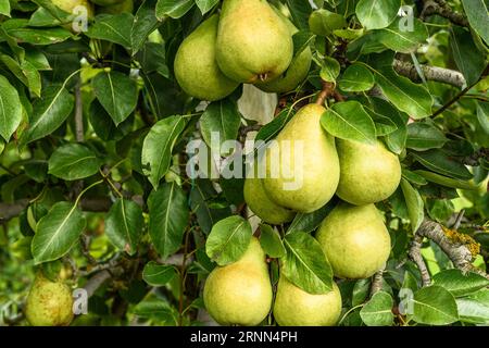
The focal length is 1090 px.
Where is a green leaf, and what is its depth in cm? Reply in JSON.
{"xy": [167, 218], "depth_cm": 114.0}
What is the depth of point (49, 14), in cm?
109.5
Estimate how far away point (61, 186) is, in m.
1.355
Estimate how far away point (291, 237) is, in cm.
101.9
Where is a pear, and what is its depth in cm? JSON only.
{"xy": [302, 163], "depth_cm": 94.4}
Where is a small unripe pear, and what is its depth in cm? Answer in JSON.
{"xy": [49, 303], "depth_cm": 127.4}
